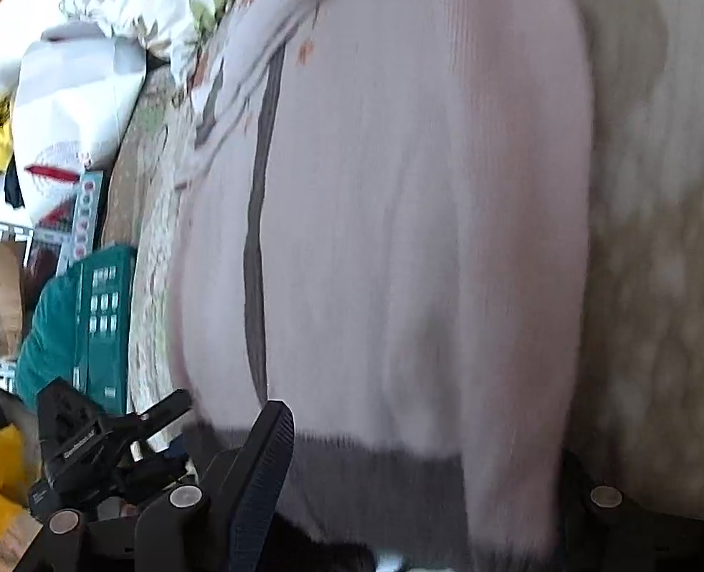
Prompt: distance from camera to point (188, 337)? (Unit: centimeters) Format: JSON
Response: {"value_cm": 35.9}

Prompt: What's the length of the vector from point (659, 373) to point (188, 337)? (Unit: centimeters) Format: JSON
Response: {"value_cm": 35.2}

Prompt: Quick one: point (54, 145) or point (659, 373), which is farther out from the camera? Format: JSON
Response: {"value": "point (54, 145)"}

